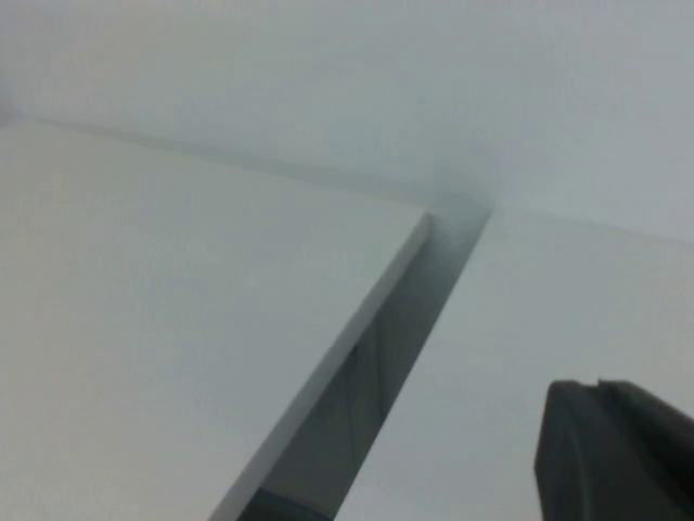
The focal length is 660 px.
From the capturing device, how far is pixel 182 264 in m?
0.601

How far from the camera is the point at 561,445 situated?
10.5cm

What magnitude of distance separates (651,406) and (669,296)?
1.466 feet

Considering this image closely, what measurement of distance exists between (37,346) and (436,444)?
12.93 inches

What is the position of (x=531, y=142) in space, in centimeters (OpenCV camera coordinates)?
(16.3, -11.1, 59.2)

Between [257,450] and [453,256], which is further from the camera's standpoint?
[453,256]

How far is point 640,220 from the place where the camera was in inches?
23.04

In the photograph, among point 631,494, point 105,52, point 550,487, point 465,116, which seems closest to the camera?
point 631,494

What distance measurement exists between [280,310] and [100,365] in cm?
14.3

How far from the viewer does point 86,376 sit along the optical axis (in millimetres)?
499

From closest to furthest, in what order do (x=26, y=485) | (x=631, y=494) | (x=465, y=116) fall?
(x=631, y=494) → (x=26, y=485) → (x=465, y=116)

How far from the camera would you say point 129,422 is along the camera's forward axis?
456 millimetres

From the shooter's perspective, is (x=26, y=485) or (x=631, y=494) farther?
(x=26, y=485)

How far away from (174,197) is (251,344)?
25.6cm

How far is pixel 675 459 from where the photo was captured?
91 mm

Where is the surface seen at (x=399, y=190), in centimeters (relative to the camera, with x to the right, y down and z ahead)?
(5.2, -8.0, 68.5)

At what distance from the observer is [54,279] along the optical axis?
607mm

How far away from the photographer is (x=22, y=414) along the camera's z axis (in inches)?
18.70

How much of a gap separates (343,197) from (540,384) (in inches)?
11.57

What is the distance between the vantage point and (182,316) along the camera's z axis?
54.3 cm

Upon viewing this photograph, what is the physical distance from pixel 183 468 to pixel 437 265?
381 mm

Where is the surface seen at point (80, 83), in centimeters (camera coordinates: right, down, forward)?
(-32.4, -22.2, 80.2)

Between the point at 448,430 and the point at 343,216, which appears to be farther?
the point at 343,216
